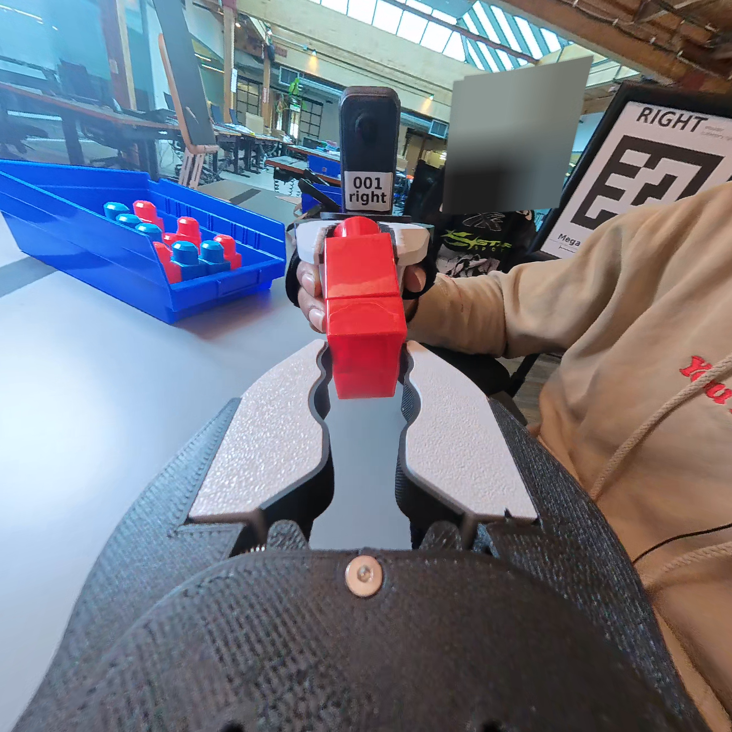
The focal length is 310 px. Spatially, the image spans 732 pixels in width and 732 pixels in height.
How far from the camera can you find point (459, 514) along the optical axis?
0.064 meters

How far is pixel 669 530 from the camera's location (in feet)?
0.780

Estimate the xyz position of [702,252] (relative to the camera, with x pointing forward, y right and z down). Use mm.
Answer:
(267, 292, -98)

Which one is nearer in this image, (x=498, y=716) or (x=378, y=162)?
(x=498, y=716)

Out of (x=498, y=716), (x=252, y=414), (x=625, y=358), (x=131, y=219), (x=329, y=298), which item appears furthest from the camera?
(x=131, y=219)

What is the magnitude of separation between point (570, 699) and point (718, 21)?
21.728 ft

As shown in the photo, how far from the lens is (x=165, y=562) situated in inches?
2.16

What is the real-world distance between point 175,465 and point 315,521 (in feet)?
0.539

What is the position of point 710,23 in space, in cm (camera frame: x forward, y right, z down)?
(356.3, 399.6, -397.4)

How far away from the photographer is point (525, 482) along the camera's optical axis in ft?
0.228

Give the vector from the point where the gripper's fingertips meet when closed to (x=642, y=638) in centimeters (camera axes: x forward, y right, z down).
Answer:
(-9.8, 4.2, 5.0)

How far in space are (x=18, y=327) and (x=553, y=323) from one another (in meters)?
0.570

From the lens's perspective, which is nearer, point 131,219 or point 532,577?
point 532,577

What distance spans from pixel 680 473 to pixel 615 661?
0.951ft

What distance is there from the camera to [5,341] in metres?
0.276

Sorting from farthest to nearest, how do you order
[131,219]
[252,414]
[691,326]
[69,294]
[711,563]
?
[131,219] > [69,294] > [691,326] > [711,563] > [252,414]

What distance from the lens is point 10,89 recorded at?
2.084 m

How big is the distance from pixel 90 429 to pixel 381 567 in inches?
10.70

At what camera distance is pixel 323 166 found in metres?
2.688

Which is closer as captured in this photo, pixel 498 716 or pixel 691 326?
pixel 498 716

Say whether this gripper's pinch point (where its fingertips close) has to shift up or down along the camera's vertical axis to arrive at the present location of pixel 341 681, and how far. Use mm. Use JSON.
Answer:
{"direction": "down", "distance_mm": 50}

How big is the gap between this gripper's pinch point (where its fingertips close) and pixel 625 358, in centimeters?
28.7

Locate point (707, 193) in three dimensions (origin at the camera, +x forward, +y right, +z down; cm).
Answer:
(27.9, 31.0, -15.7)

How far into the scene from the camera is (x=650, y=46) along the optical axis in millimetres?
3873

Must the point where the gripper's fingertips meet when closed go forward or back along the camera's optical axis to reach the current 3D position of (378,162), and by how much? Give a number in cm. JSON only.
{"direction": "forward", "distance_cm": 9.6}

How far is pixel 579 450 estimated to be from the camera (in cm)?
31.5

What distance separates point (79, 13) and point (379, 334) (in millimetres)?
6451
